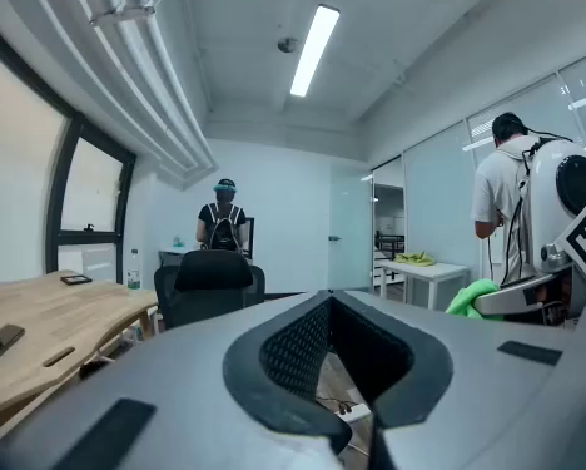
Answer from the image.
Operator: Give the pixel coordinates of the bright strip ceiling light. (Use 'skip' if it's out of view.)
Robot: column 314, row 50
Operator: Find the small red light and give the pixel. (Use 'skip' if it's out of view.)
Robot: skip
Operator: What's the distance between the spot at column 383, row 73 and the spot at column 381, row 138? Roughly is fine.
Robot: around 1.2 meters
